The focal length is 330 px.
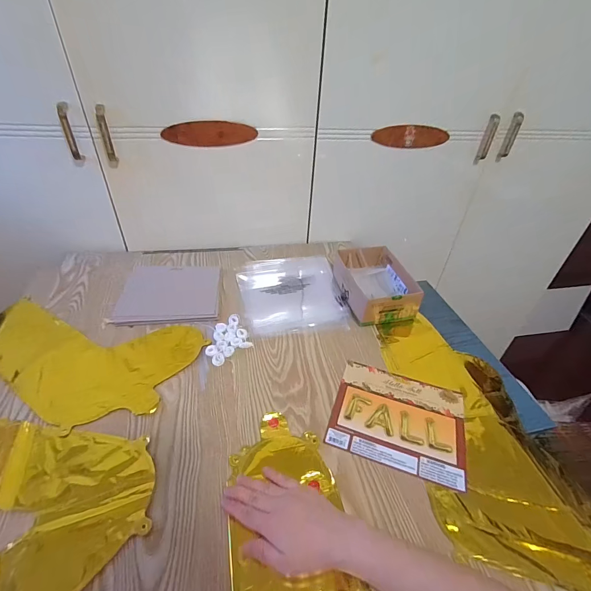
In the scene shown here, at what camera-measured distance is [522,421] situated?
21.90 inches

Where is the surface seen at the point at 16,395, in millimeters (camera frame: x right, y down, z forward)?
(-425, 153, 503)

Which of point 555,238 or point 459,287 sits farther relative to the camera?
point 459,287

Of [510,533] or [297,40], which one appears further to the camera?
[297,40]

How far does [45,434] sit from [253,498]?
0.30 m

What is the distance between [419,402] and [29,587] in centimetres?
52.8

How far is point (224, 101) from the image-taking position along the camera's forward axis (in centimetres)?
67.8

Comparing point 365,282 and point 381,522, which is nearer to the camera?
point 381,522

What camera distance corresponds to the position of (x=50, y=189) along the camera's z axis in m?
0.94

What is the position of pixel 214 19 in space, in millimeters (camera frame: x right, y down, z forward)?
(-146, -497, 594)

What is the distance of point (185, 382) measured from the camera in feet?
1.76

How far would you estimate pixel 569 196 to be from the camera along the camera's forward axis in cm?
115.5

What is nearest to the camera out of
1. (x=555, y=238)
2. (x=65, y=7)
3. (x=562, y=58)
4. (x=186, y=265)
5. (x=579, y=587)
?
(x=579, y=587)

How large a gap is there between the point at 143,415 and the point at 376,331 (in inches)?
17.15

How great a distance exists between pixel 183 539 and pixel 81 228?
37.95 inches

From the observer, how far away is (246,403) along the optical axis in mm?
516

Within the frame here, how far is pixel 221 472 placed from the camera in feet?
1.42

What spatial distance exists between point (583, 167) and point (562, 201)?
0.13m

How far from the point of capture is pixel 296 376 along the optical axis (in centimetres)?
56.2

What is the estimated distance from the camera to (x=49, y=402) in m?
0.49

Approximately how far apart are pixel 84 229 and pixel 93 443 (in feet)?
2.62

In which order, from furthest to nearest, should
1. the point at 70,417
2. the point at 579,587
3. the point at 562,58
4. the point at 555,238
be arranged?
1. the point at 555,238
2. the point at 562,58
3. the point at 70,417
4. the point at 579,587

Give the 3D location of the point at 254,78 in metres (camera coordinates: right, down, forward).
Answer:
(-0.083, -0.436, 0.663)
